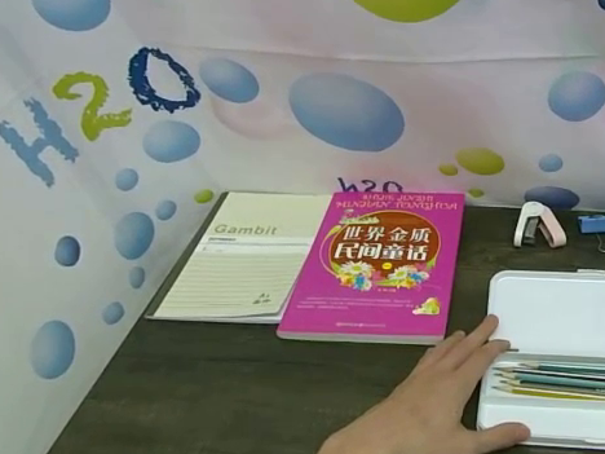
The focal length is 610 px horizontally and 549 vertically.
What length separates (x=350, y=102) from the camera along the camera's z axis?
644 mm

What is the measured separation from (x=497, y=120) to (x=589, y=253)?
0.201 m

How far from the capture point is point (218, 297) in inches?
27.57

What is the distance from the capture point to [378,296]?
2.121 feet

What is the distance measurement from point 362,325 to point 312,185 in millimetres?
245

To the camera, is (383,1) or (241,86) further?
(241,86)

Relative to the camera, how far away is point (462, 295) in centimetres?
63.6

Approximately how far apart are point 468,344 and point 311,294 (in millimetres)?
186

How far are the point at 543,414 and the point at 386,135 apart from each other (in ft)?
1.176

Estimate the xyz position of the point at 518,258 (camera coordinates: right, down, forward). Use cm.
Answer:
(23.4, 4.1, 65.2)

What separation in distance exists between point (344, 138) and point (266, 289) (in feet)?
0.657

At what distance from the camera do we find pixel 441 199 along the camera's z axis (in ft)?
2.397

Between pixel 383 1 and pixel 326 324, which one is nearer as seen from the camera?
pixel 383 1

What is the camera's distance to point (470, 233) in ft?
2.309

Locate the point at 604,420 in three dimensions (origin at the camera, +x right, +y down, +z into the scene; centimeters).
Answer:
(25.1, 18.7, 48.2)

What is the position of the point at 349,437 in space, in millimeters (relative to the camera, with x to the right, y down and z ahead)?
(35, 171, 467)

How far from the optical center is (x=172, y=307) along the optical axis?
71.3cm

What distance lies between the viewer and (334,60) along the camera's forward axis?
1.964 feet

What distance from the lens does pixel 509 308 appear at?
1.886 ft

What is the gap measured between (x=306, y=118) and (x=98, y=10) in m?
0.211

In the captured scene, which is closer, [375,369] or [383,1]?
[383,1]
